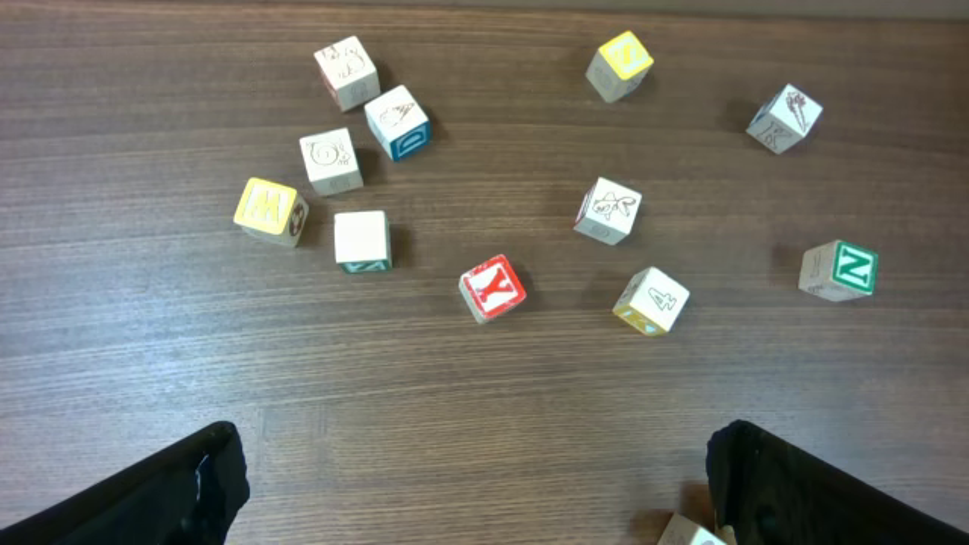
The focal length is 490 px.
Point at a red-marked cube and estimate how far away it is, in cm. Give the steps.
Pixel: (489, 285)
Edges: (467, 302), (515, 276)
Size in pixels = √((515 - 467)² + (302 - 276)²) = 55 px
Real size ≈ 3.2 cm
Depth = focal length × real size / size in pixels = 490 × 3.2 / 55 = 28.5 cm
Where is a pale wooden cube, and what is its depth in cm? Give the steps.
Pixel: (782, 123)
Edges: (764, 105), (806, 135)
Size in pixels = √((806 - 764)² + (135 - 105)²) = 52 px
Real size ≈ 3.5 cm
Depth = focal length × real size / size in pixels = 490 × 3.5 / 52 = 33.0 cm
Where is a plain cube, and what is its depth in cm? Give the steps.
Pixel: (610, 203)
Edges: (598, 238), (619, 184)
Size in pixels = √((619 - 598)² + (238 - 184)²) = 58 px
Real size ≈ 3.6 cm
Depth = focal length × real size / size in pixels = 490 × 3.6 / 58 = 30.4 cm
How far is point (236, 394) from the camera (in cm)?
29.3
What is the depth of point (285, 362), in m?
0.300
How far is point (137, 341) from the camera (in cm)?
29.5
